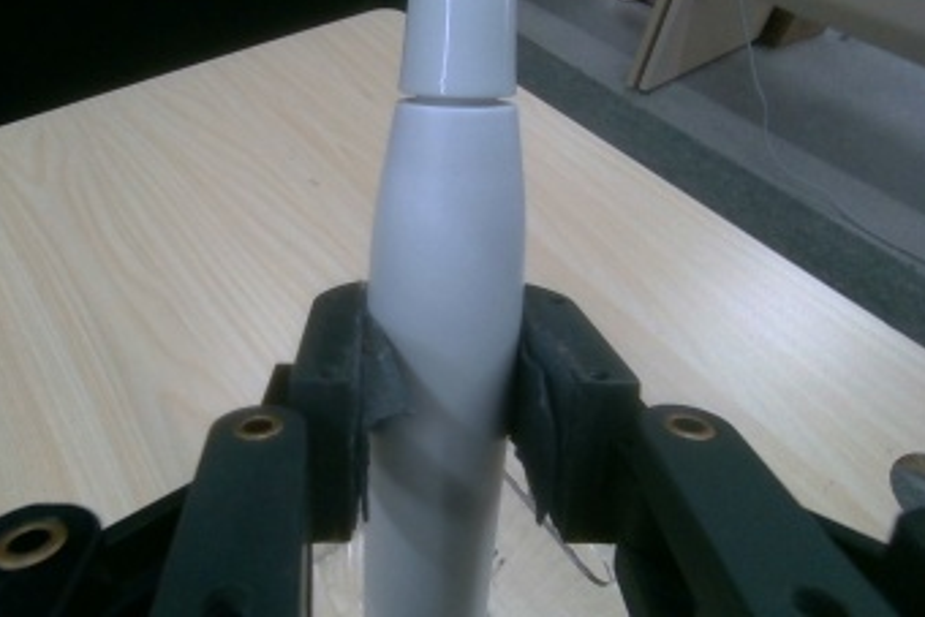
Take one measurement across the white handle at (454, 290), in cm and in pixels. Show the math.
Real size ≈ 2.4 cm
Opposite edges: (368, 289), (523, 292)
Size in the image = √((523 - 368)² + (292 - 289)²) = 155 px
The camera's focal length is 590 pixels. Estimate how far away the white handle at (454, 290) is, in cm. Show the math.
Distance from the camera = focal length × real size / size in the image = 590 × 2.4 / 155 = 9.1 cm
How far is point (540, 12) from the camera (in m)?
2.102
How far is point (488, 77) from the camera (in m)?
0.081
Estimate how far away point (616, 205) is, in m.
0.412
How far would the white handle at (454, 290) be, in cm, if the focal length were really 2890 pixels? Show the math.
Distance from the camera = focal length × real size / size in the image = 2890 × 2.4 / 155 = 44.7 cm
